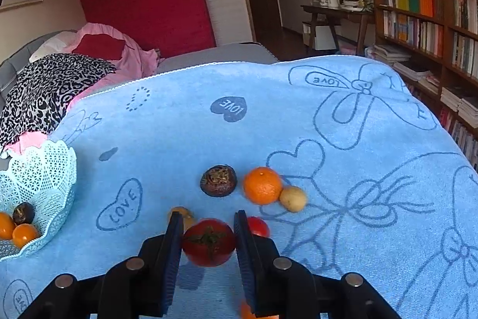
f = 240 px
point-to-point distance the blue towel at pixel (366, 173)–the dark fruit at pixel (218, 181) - 0.173 meters
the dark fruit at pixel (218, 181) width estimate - 0.041 meters
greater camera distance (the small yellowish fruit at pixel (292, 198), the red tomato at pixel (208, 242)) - the small yellowish fruit
